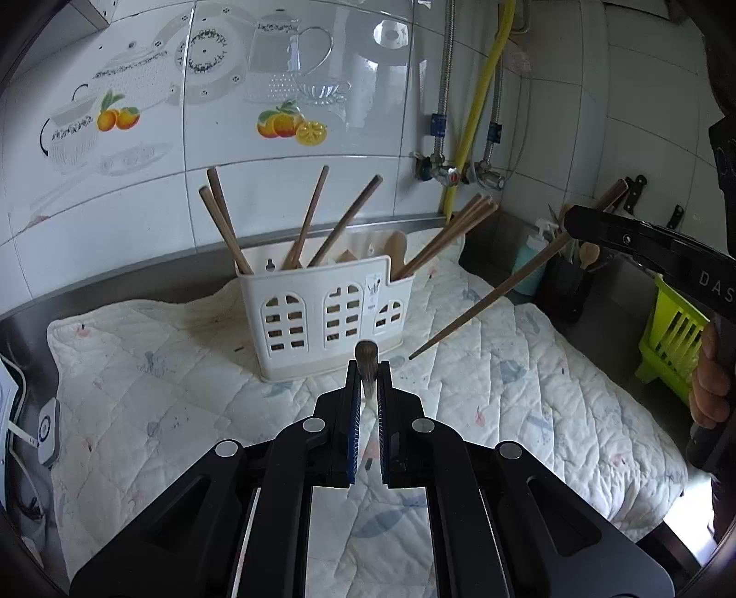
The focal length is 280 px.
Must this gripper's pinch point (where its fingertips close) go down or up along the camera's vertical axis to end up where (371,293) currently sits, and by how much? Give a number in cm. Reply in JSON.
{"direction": "up", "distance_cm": 3.9}

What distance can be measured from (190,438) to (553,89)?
2.789ft

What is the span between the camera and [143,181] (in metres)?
0.250

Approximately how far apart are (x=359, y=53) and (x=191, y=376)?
495mm

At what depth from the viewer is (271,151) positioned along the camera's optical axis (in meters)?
0.328

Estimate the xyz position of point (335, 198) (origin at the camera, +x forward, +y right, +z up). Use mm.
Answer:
(417, -54, 153)

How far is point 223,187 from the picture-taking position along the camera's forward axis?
1.050 feet

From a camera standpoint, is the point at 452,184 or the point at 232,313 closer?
the point at 232,313

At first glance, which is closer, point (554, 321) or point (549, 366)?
point (549, 366)

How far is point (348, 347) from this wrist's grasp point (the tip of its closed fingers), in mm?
198

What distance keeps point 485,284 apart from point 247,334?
0.444 metres

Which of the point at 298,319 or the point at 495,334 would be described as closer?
the point at 298,319

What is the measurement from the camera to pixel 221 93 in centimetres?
24.7

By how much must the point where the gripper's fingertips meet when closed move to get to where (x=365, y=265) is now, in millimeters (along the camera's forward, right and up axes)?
(143, -4, 65)

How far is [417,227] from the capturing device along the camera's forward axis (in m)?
0.495

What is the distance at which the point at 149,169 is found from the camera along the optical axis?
9.75 inches

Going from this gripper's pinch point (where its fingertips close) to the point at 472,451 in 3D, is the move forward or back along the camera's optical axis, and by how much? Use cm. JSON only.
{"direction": "back", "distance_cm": 5.9}

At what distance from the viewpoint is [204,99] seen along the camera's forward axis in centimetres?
24.0

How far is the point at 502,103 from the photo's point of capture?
0.466 m

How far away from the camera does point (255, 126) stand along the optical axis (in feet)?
0.975

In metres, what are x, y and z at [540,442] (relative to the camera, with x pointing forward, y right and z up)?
(0.248, 0.192, -0.165)

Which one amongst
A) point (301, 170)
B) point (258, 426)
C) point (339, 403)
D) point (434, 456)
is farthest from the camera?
point (301, 170)

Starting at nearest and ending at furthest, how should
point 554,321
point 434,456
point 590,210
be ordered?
1. point 434,456
2. point 590,210
3. point 554,321

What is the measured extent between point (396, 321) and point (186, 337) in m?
0.297

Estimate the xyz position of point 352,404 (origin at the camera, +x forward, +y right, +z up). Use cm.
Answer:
(9.1, -0.6, -3.6)

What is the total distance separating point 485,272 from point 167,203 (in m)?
0.615

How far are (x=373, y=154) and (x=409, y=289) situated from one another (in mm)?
230
